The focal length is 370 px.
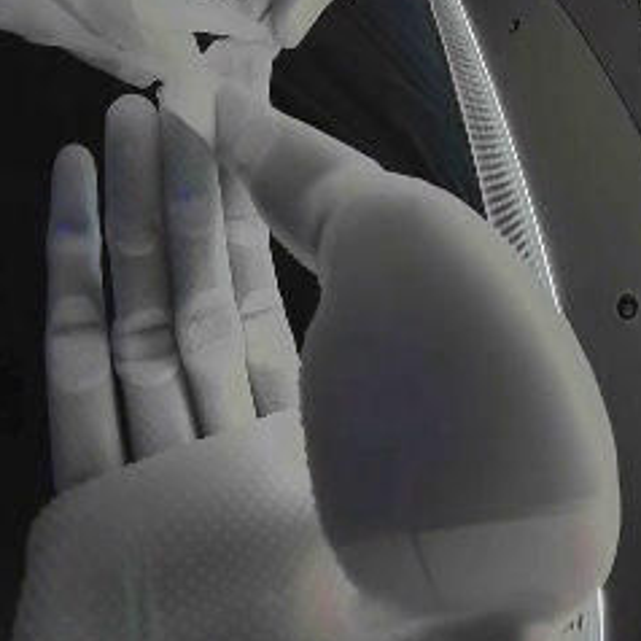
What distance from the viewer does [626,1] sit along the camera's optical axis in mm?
983

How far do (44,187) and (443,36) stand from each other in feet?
7.499

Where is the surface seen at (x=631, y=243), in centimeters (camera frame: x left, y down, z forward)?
(-110.2, -17.1, 99.1)

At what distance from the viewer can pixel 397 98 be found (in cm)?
125.8

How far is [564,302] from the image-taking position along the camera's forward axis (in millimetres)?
1190

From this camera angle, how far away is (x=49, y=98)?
18.24 inches

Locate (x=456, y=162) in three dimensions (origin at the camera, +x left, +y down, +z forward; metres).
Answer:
(-0.598, -0.538, 1.446)

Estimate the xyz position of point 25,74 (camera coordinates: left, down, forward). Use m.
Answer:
(0.512, -0.312, 0.434)

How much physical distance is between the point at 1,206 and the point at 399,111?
4.095 feet

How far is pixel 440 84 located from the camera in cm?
162.0

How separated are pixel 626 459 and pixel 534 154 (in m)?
1.064

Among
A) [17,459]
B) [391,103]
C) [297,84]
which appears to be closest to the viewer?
[17,459]

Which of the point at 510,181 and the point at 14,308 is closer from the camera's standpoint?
the point at 14,308

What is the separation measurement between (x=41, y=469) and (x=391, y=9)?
196.0 cm

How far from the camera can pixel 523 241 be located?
1.332 metres

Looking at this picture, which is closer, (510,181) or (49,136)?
(49,136)

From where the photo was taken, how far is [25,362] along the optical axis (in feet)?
1.297

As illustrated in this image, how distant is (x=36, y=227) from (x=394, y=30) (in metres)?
1.627

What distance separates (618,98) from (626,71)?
0.364 ft

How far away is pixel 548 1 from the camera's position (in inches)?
52.81

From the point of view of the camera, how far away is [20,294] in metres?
0.404

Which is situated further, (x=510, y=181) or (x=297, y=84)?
(x=510, y=181)

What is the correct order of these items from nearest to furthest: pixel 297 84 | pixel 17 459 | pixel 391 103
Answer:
pixel 17 459
pixel 297 84
pixel 391 103
